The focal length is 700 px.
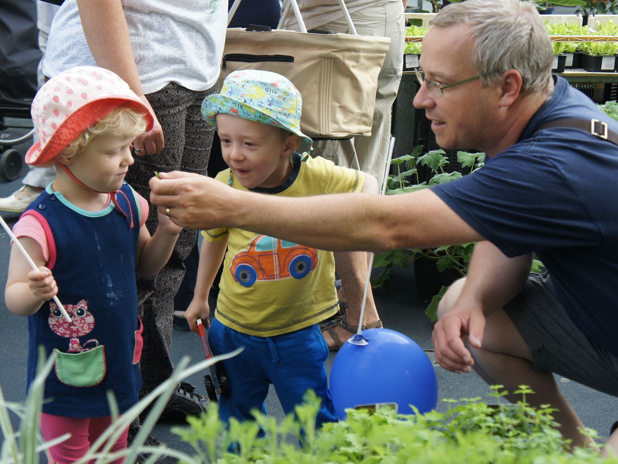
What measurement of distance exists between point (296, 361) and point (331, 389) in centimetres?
18

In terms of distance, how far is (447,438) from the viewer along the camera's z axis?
1.22m

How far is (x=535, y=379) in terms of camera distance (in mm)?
2177

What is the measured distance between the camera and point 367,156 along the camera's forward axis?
3358 mm

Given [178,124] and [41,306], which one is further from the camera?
[178,124]

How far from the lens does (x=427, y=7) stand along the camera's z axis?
10289 mm

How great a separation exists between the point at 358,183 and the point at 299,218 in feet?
1.73

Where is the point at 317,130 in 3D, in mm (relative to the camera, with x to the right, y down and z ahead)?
(33, -390, 2691)

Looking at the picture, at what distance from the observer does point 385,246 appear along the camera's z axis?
5.69ft

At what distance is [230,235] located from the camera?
86.2 inches

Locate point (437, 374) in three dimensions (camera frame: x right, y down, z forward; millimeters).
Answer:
(574, 633, 3108)

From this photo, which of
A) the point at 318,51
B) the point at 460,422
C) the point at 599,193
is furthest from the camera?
the point at 318,51

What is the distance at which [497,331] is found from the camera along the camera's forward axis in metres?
2.17

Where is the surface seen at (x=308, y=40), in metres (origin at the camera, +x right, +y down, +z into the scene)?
(0.00, -0.71, 2.60)

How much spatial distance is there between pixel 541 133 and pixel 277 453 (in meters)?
1.05

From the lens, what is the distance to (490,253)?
2176mm

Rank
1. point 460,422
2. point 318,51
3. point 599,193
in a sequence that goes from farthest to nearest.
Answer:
point 318,51, point 599,193, point 460,422

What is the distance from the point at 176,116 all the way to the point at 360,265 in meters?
1.05

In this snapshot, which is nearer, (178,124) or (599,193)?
(599,193)

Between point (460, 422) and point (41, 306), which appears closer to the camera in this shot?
point (460, 422)

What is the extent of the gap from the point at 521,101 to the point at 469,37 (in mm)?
222

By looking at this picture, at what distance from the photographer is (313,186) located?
7.10ft

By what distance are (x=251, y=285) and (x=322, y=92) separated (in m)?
0.93
